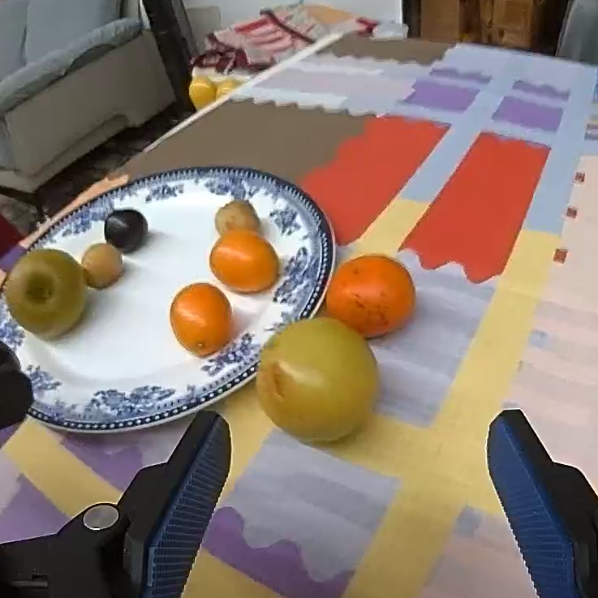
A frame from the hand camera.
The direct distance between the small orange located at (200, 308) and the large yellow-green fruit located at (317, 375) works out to 7 cm.
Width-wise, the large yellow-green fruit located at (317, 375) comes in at 5 cm.
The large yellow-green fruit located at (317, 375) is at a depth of 18 cm.
